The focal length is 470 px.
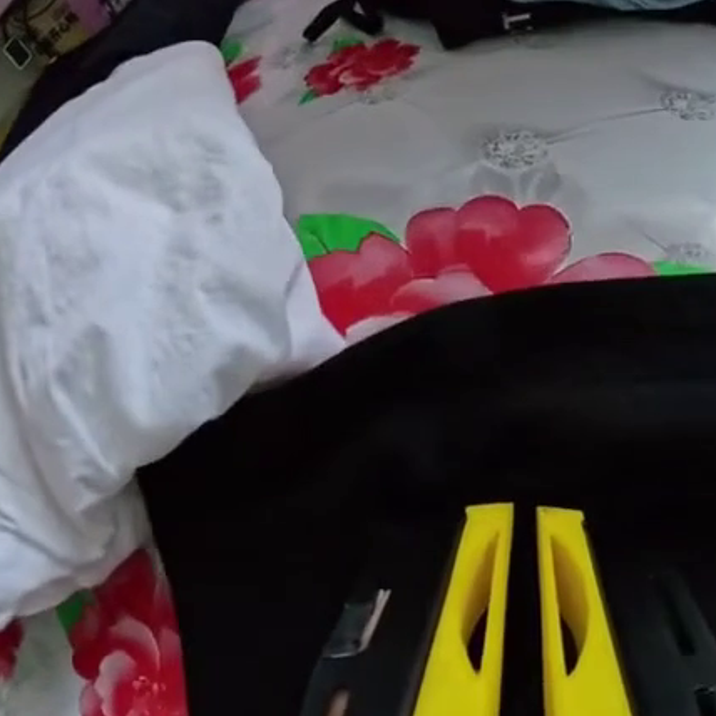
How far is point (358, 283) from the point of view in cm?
28.2

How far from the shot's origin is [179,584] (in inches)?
9.50

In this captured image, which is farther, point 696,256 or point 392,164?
point 392,164

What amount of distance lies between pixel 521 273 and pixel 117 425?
20.3 cm

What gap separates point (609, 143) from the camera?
277 millimetres

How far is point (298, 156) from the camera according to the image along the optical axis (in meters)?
0.36

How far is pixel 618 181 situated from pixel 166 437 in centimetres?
27.7

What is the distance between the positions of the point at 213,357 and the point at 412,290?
11.9 centimetres

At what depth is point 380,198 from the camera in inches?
12.14

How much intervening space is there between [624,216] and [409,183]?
0.13 metres

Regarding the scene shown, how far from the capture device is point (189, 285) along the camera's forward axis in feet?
0.64

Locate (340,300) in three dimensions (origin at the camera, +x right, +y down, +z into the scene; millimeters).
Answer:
(-11, -33, 280)

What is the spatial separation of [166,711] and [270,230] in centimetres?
25.4

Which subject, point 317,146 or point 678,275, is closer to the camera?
point 678,275

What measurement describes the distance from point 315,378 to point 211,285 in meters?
0.07

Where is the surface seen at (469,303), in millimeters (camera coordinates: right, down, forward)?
(55, -29, 242)

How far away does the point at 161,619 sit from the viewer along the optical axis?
0.803ft

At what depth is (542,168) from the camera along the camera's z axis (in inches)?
11.06

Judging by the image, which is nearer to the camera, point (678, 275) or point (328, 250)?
point (678, 275)

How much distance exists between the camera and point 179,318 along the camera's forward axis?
190 mm

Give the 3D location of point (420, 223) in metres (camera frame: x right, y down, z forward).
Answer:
(0.033, -0.081, 0.287)
